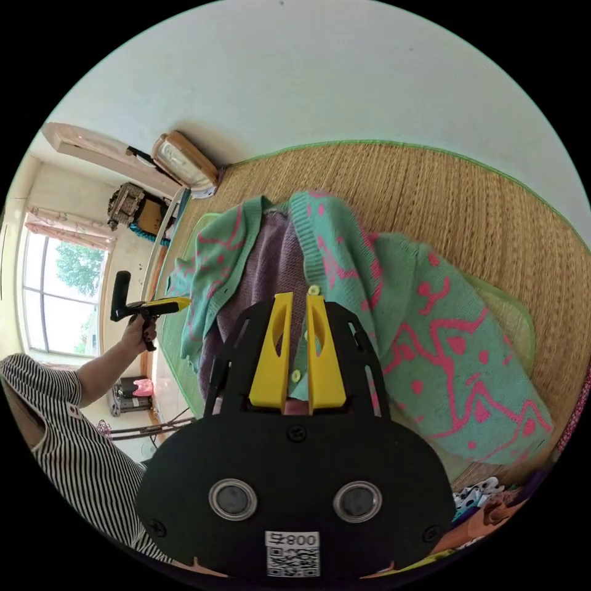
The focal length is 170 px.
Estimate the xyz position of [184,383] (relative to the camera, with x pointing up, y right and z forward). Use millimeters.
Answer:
(-305, -422, 513)

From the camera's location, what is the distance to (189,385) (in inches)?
19.17

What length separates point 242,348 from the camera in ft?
0.254

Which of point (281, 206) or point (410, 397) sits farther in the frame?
point (281, 206)

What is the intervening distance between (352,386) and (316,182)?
394 mm

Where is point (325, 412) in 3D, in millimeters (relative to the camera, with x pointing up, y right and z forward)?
(-44, 11, 59)

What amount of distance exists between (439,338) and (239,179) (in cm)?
69.4

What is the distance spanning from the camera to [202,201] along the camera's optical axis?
2.132ft

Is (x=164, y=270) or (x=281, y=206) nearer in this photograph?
(x=281, y=206)

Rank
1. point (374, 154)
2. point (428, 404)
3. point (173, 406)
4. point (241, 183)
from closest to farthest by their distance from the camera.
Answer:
point (428, 404) < point (374, 154) < point (241, 183) < point (173, 406)

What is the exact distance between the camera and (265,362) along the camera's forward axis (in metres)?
0.073

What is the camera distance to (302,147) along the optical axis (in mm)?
357

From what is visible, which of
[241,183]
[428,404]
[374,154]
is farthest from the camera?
[241,183]

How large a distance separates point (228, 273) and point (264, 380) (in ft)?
1.291

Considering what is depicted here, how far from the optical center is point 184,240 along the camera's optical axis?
0.678m

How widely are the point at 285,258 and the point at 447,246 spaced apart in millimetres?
277

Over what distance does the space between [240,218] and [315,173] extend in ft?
0.686

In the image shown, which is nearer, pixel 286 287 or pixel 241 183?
pixel 286 287

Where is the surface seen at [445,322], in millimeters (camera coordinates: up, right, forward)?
(-29, 195, 178)

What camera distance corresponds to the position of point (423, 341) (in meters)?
0.194

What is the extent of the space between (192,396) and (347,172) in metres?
0.766

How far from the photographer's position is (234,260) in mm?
405

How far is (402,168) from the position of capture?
0.753 ft
